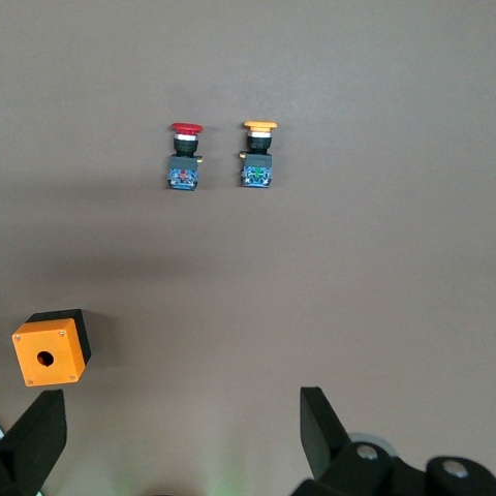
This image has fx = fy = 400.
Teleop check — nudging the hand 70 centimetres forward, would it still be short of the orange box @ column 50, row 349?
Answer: no
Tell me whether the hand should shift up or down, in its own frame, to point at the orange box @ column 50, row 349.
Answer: Move the gripper down.
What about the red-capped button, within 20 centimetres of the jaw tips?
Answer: no
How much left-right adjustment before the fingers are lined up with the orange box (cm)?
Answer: Around 18.9 centimetres left.
